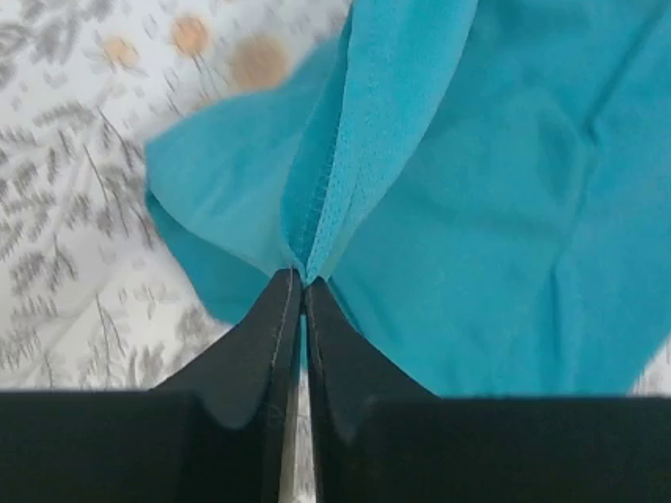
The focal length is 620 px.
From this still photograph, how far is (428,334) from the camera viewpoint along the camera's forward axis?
32.4cm

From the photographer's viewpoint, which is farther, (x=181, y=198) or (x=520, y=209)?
(x=520, y=209)

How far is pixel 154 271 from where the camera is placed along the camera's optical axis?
31.4cm

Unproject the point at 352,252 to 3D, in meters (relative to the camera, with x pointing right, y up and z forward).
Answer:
(0.009, 0.000, 0.319)

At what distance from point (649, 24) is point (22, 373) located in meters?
0.378

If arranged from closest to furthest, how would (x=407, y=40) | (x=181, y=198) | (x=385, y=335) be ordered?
(x=407, y=40)
(x=181, y=198)
(x=385, y=335)

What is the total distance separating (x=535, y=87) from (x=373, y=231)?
0.115m

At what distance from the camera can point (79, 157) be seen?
0.306 m

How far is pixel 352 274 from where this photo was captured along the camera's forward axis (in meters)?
0.320

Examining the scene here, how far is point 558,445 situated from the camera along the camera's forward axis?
1.30 inches

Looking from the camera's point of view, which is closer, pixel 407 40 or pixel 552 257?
pixel 407 40

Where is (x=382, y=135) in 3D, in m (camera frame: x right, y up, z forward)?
(0.013, 0.033, 0.176)

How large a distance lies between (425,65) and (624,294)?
219mm

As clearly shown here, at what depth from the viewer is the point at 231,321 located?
1.038ft

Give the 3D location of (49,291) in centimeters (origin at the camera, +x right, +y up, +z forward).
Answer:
(-14.6, -2.1, 30.9)

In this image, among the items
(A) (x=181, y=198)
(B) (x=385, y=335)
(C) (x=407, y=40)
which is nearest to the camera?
(C) (x=407, y=40)

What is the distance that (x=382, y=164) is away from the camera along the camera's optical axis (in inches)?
6.95

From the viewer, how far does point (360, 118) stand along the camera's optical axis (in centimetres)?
17.3

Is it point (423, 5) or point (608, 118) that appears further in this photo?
point (608, 118)

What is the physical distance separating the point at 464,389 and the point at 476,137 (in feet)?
0.429

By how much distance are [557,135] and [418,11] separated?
6.91 inches

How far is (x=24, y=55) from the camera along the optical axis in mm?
298

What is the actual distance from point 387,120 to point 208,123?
0.153 metres
